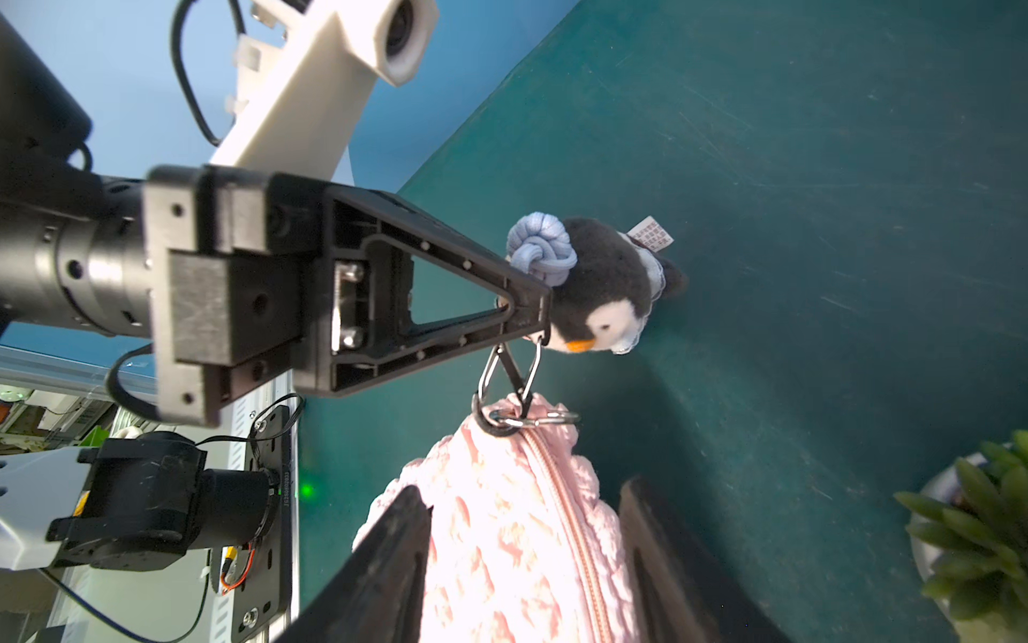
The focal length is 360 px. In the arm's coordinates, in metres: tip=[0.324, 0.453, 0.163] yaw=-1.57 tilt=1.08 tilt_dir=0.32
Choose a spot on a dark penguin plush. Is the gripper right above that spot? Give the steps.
Dark penguin plush: pixel (605, 289)
Going straight down, the gripper lands at: (643, 524)
Error right in the picture ≈ 0.020 m (measured parallel to the ground, though from here the point appears left of the landing spot)
Error up in the picture ≈ 0.083 m
Picture right, in the arm's axes = (cos(yaw), sin(yaw)) = (cos(-1.57), sin(-1.57)) = (0.001, -1.000)
Picture up, in the arm's axes = (-sin(yaw), cos(yaw)) = (1.000, 0.001)
Move = error right * picture right + error up * picture up = 0.020 * (0.001, -1.000) + 0.083 * (1.000, 0.001) = (0.083, -0.020) m
New position = tip + move = (0.324, 0.453) + (0.083, -0.020) = (0.407, 0.433) m
Distance to move = sqrt(0.083^2 + (-0.020)^2) = 0.085 m
Lined up (within 0.02 m)? 0.085 >= 0.02, so no
